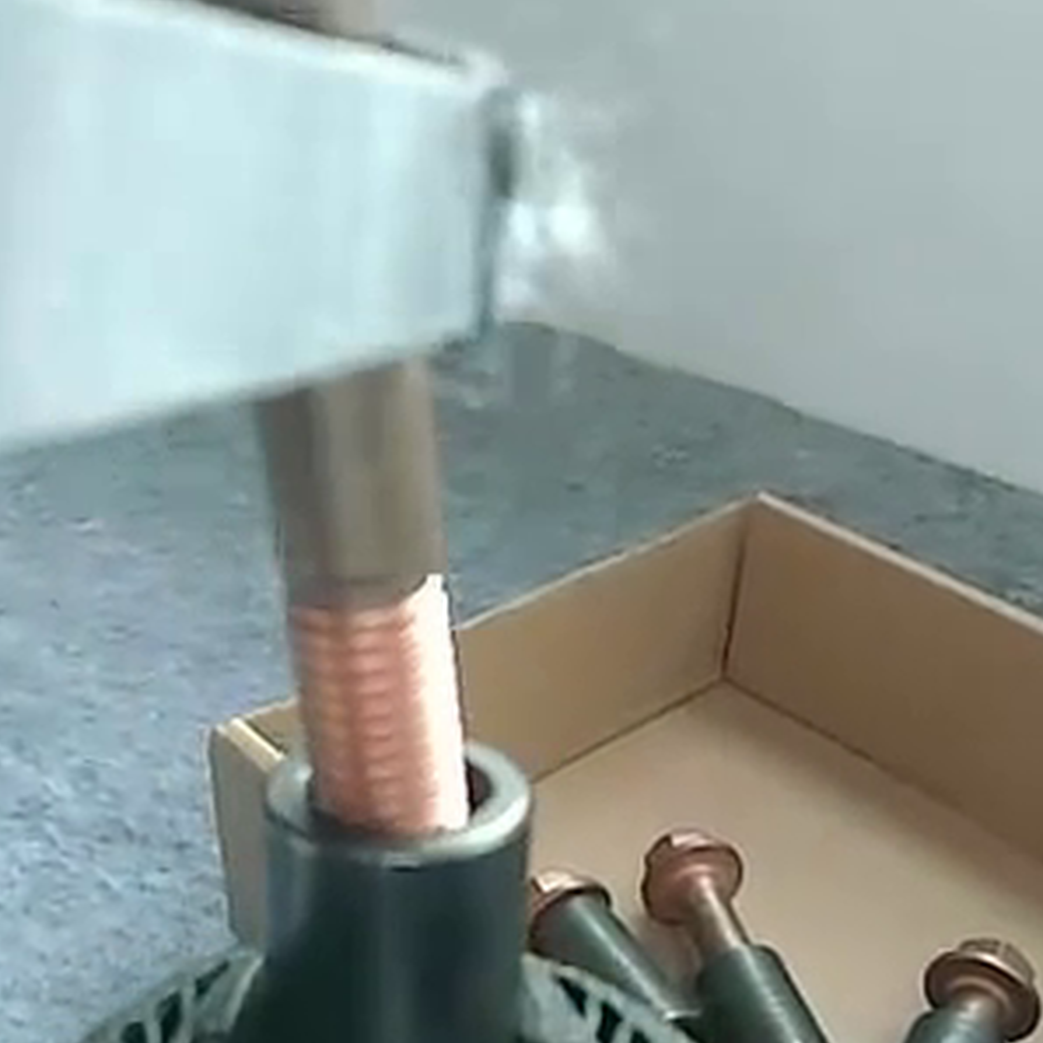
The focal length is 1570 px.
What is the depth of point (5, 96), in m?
0.057
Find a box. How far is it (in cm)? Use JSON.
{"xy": [932, 771], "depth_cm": 35.0}
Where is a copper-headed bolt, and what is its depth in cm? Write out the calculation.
Location: (764, 1034)
Edge pixels: (704, 1021), (789, 979)
Apparent size = √((789 - 704)² + (1021 - 979)²) = 95 px
Actual size ≈ 1.7 cm
Depth = focal length · actual size / apparent size = 1570 · 1.7 / 95 = 28.1 cm
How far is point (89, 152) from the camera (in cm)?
6.0
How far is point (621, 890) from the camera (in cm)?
32.4
